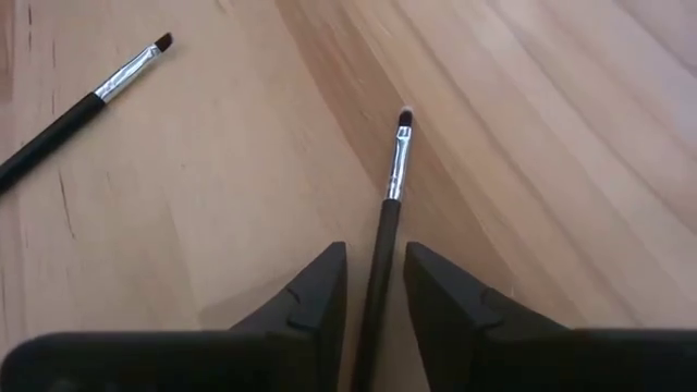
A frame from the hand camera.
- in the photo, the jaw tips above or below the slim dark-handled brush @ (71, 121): below
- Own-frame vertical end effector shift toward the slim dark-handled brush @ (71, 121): up
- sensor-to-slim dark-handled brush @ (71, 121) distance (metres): 0.111
